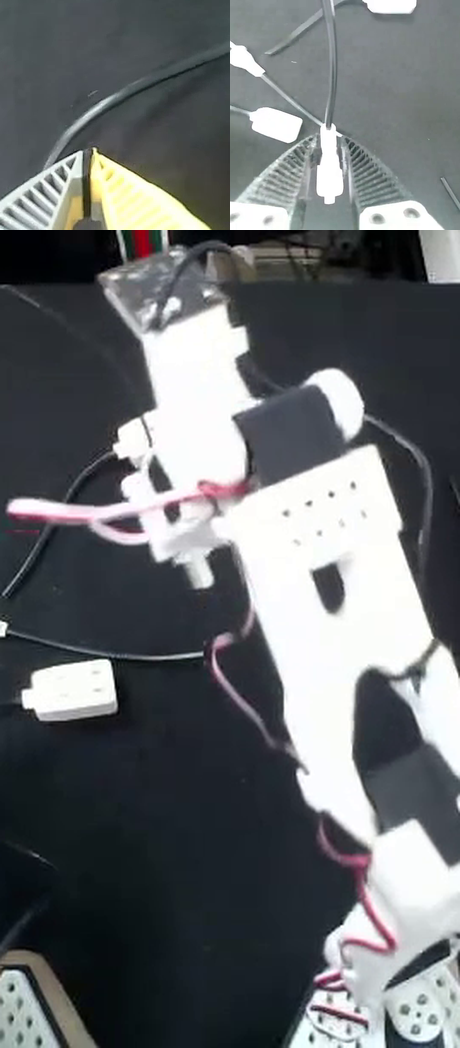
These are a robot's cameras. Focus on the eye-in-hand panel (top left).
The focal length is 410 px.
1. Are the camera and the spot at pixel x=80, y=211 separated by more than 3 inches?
yes
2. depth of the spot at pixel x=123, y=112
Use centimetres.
roughly 15.6 centimetres
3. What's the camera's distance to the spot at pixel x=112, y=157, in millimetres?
roughly 154 millimetres
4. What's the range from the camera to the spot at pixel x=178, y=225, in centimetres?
roughly 9.8 centimetres
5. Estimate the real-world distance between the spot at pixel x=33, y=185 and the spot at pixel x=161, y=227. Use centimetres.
roughly 3.6 centimetres
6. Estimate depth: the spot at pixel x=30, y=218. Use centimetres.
roughly 10.0 centimetres
